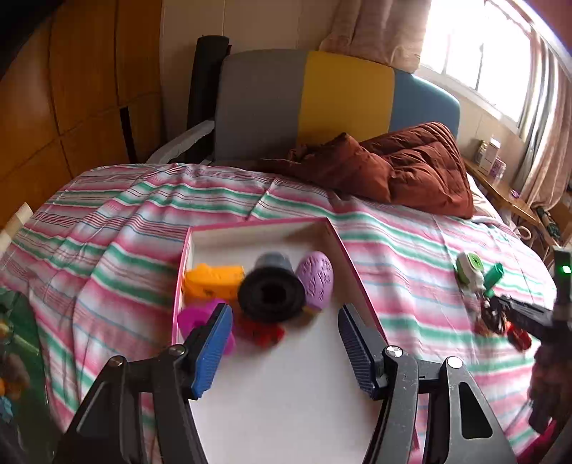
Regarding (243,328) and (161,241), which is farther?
(161,241)

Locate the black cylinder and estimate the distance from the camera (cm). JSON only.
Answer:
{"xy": [271, 294], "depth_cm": 18.9}

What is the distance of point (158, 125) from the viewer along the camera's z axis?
1.01 m

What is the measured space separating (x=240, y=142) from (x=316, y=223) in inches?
30.41

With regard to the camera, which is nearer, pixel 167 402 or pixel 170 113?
pixel 167 402

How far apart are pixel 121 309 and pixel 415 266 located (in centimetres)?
40.8

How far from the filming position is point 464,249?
1.100 ft

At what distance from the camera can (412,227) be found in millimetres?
359

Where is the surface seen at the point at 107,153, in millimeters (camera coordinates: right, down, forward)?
(-836, -454, 707)

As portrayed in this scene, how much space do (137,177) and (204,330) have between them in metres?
0.51

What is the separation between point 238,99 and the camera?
2.516 ft

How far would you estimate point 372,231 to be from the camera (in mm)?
315

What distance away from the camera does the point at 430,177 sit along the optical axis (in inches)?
14.83

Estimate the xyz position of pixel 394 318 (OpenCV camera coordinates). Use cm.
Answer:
(12.6, 8.0, 22.1)

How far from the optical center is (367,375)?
69 mm

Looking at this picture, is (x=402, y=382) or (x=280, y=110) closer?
(x=402, y=382)

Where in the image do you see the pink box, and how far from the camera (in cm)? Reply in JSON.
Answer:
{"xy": [336, 238], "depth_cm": 27.1}

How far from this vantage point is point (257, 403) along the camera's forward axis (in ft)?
0.51

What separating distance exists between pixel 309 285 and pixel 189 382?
0.17 metres
